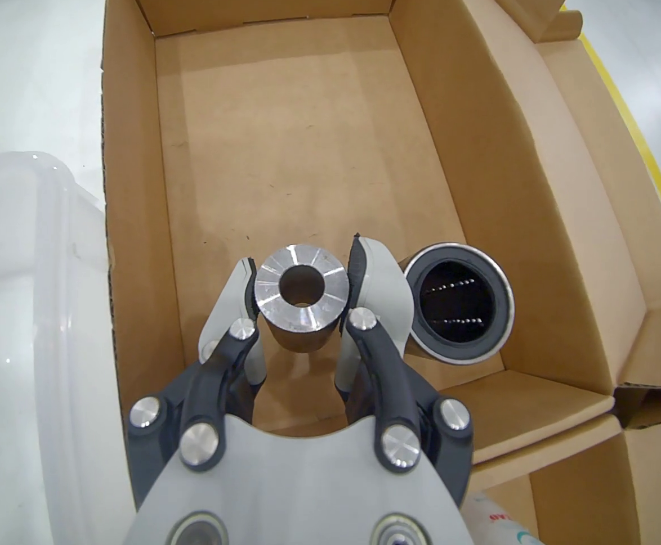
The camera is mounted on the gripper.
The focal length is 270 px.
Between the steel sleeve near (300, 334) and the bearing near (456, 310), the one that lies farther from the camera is the bearing.
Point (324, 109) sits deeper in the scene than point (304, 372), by 30 millimeters.
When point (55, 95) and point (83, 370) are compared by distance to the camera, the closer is point (83, 370).
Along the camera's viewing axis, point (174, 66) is 188 millimeters out.
